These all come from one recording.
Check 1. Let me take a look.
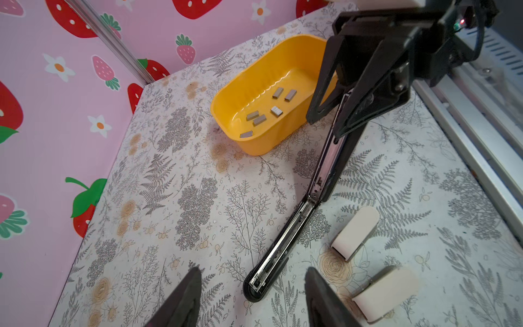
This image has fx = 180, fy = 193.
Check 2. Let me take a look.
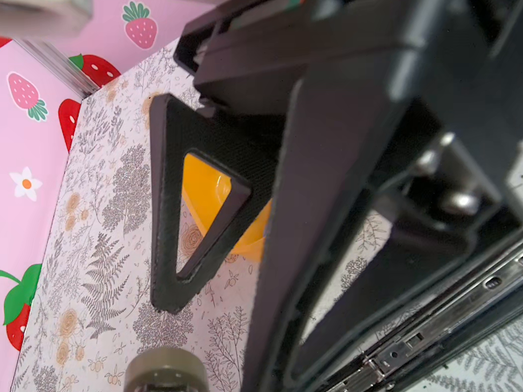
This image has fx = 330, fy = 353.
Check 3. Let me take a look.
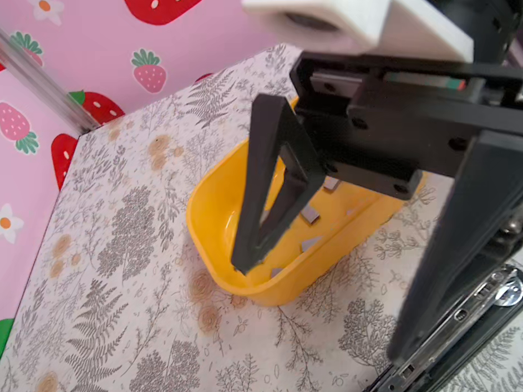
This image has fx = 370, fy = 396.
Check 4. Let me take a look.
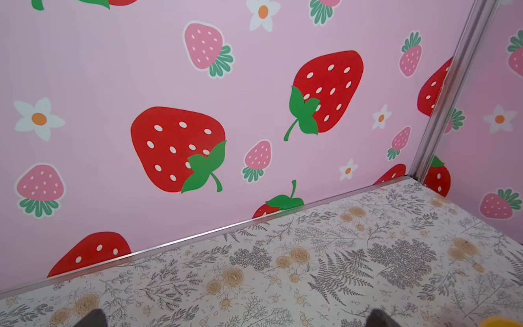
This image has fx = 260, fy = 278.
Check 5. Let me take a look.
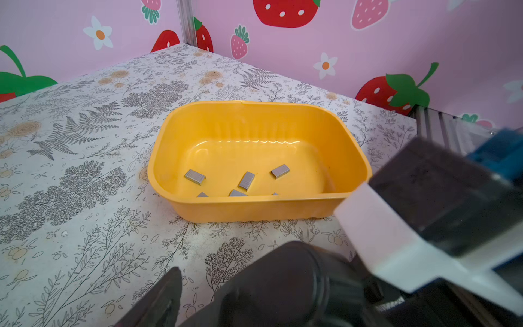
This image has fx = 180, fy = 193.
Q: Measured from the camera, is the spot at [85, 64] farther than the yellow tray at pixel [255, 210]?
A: yes
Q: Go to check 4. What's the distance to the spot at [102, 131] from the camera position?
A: approximately 42.5 cm
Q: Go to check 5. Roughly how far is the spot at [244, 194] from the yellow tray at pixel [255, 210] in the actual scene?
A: approximately 5.0 cm
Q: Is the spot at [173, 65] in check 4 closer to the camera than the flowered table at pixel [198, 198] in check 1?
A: no
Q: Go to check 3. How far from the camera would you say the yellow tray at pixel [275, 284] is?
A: approximately 32.1 cm
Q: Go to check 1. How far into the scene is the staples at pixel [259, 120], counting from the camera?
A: approximately 38.4 cm
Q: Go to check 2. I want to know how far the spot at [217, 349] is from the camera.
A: approximately 32.6 cm
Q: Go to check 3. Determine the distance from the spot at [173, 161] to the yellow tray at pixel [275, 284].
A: approximately 32.2 cm
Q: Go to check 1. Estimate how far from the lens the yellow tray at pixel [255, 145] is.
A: approximately 31.3 cm
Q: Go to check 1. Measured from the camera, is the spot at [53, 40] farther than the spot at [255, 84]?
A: yes
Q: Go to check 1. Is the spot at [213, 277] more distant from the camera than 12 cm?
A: yes
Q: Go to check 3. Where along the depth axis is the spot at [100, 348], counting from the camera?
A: approximately 44.7 cm
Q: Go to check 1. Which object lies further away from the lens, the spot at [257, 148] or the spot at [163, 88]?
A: the spot at [163, 88]
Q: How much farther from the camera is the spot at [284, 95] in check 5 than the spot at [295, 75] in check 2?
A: 35.5 cm
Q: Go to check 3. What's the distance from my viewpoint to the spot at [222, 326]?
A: approximately 39.0 cm
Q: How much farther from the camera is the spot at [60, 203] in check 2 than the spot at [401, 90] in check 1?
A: 40.2 cm
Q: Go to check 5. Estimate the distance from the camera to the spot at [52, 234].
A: approximately 20.2 cm
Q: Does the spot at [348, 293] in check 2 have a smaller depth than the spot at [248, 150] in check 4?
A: yes
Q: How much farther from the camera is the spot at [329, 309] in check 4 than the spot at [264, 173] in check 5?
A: 19.0 cm
